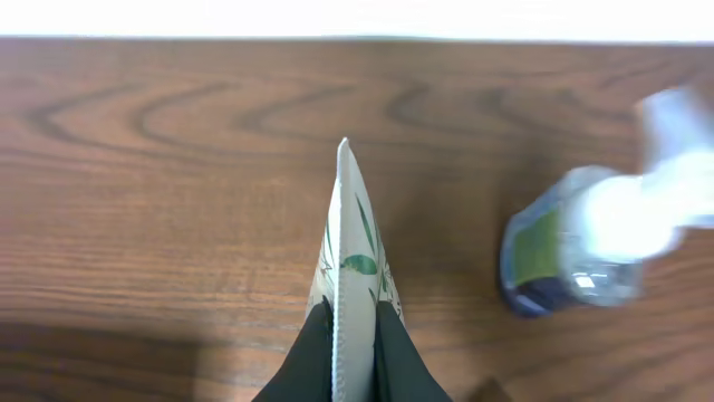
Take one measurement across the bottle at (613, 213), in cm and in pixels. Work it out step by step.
Real span ≈ 5.5 cm
Edges: (574, 169), (653, 257)
Apparent span = √((653 - 574)² + (257 - 169)²) = 118 px
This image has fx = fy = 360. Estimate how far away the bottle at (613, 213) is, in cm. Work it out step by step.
Distance from the camera = focal length × real span / apparent span = 360 × 5.5 / 118 = 16.8 cm
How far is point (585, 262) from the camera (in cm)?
18.4
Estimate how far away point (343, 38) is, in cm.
37.6
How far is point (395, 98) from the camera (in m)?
0.348
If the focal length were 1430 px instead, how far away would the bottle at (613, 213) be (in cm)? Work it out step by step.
Distance from the camera = focal length × real span / apparent span = 1430 × 5.5 / 118 = 66.7 cm
